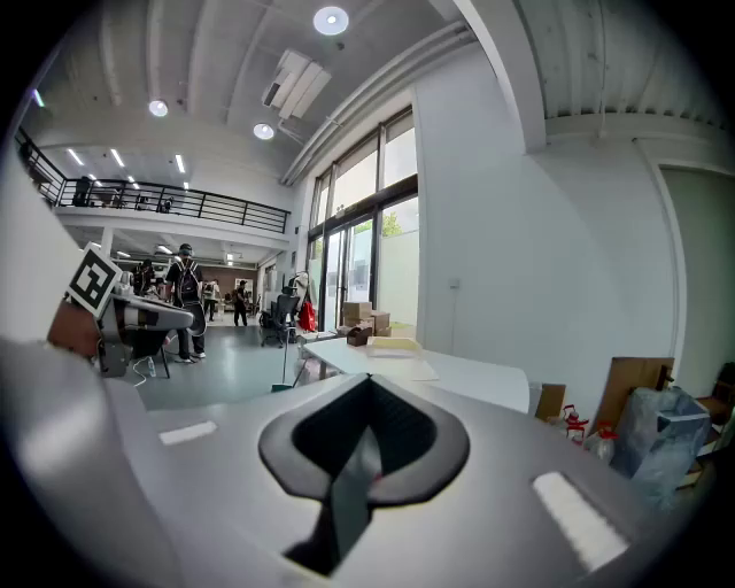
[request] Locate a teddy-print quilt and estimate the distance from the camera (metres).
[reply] no teddy-print quilt visible
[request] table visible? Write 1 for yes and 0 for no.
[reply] 1
